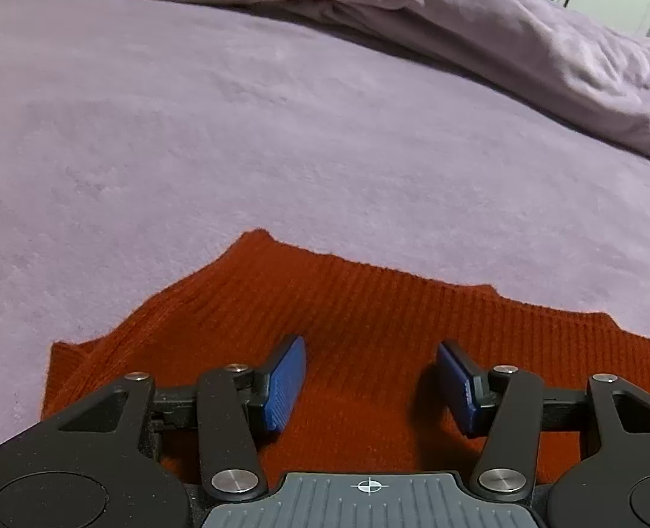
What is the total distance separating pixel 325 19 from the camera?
57.0 cm

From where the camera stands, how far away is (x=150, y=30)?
411 millimetres

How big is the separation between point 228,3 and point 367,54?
230 millimetres

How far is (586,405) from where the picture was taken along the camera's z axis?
0.086 metres

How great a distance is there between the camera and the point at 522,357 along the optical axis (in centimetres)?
15.8

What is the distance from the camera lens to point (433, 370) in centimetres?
15.0

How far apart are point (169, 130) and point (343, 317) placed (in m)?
0.175

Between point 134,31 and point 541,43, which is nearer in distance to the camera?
point 134,31

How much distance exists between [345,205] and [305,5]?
1.497ft

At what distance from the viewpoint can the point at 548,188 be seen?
1.102ft

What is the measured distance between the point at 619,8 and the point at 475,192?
6.196 feet

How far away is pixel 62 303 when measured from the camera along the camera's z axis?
0.148 metres

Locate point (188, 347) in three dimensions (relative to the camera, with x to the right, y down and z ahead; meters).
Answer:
(-0.043, 0.026, 0.137)

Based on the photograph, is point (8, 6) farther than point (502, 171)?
Yes

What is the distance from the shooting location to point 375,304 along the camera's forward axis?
164 mm

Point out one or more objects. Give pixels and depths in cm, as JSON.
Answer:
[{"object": "red ribbed knit garment", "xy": [379, 319], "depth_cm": 16.0}, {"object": "purple bed sheet", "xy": [185, 131], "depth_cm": 26.3}]

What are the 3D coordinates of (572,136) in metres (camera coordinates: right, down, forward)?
(0.310, -0.160, 0.495)

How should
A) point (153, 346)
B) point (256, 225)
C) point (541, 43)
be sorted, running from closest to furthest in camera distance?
1. point (153, 346)
2. point (256, 225)
3. point (541, 43)
